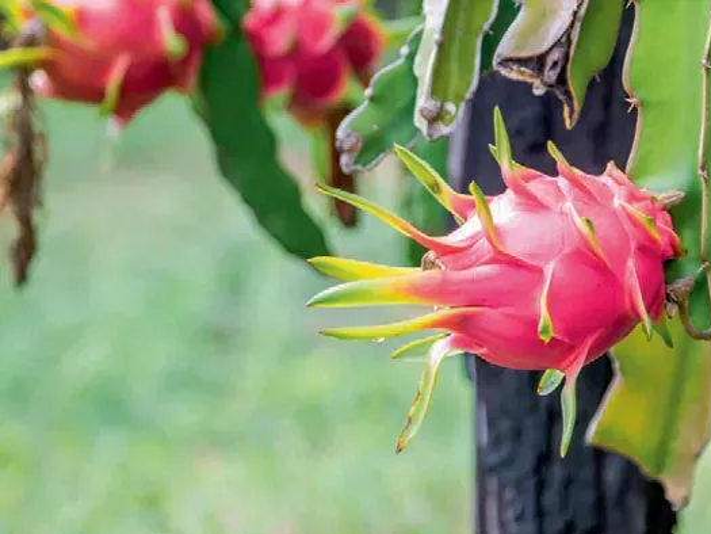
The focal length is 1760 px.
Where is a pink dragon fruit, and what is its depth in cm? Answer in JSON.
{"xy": [519, 273], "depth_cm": 68.7}
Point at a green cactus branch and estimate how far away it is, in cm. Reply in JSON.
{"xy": [382, 113], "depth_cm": 90.9}
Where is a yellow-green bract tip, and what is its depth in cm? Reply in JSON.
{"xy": [400, 325], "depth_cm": 68.5}
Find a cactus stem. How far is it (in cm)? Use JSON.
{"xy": [683, 308], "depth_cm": 74.3}
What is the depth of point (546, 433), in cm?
106.6
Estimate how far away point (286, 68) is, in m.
1.280
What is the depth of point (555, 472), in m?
1.068
